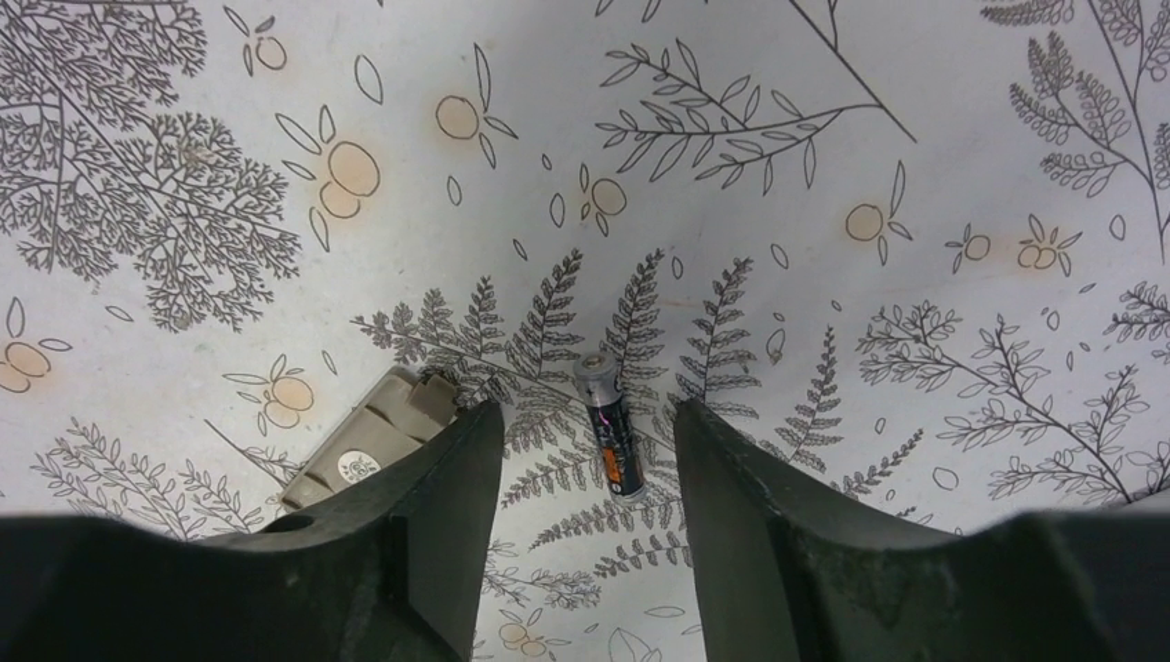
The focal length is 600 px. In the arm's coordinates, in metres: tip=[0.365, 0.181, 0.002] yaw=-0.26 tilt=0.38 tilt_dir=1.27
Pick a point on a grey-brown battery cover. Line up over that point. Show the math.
Grey-brown battery cover: at (366, 442)
Going straight down, the gripper lands at: (587, 410)
Gap right in the picture: about -0.056 m
Gap up in the picture: about -0.008 m
Picture right, in the arm's axes = (cos(yaw), sin(yaw)) = (cos(-0.26), sin(-0.26)) = (0.966, -0.257)
Picture up, in the arm's axes = (-sin(yaw), cos(yaw)) = (0.257, 0.966)
Move = gap right * picture right + gap up * picture up = -0.056 * (0.966, -0.257) + (-0.008) * (0.257, 0.966) = (-0.056, 0.007) m
Target = tip + move = (0.365, 0.181) + (-0.056, 0.007) = (0.309, 0.188) m
Distance to move = sqrt((-0.056)^2 + 0.007^2) = 0.056 m
Lined up before moving (within 0.02 m)? 0.056 >= 0.02, so no
